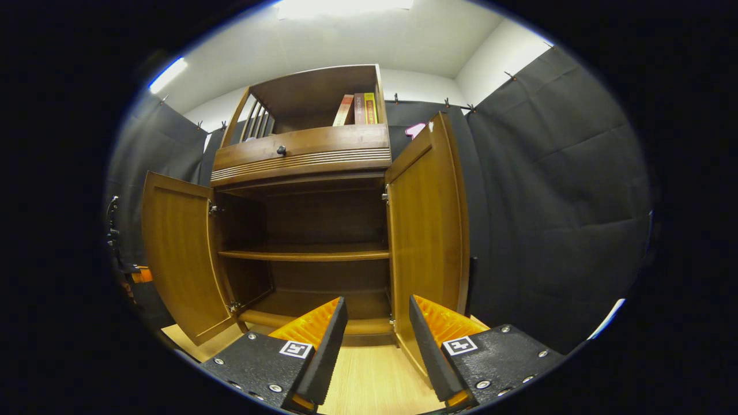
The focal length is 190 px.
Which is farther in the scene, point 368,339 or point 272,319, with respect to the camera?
point 368,339

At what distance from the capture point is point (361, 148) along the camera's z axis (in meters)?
0.452

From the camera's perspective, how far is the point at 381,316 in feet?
1.812

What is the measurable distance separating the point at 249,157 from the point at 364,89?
637 mm

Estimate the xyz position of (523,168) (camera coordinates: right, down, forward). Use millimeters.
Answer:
(806, -259, 701)

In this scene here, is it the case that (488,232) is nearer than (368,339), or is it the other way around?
(368,339)

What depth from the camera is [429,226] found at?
23.5 cm

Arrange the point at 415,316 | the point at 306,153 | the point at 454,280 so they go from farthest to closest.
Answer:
1. the point at 306,153
2. the point at 454,280
3. the point at 415,316

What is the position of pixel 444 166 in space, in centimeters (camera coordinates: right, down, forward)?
(8.0, -5.6, 18.5)

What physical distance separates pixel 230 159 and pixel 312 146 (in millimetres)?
276

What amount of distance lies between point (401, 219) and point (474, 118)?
50.78 inches

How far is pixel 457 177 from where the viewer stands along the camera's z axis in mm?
167

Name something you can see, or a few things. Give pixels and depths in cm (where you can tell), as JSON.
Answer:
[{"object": "small dark knob", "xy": [281, 151], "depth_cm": 42.1}, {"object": "tall wooden shoe cabinet", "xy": [305, 190]}]

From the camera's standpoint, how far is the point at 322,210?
2.574 ft

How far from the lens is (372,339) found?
1.815ft

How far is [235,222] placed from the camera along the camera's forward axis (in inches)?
21.49

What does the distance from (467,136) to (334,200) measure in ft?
3.308

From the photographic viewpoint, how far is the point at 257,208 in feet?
2.330
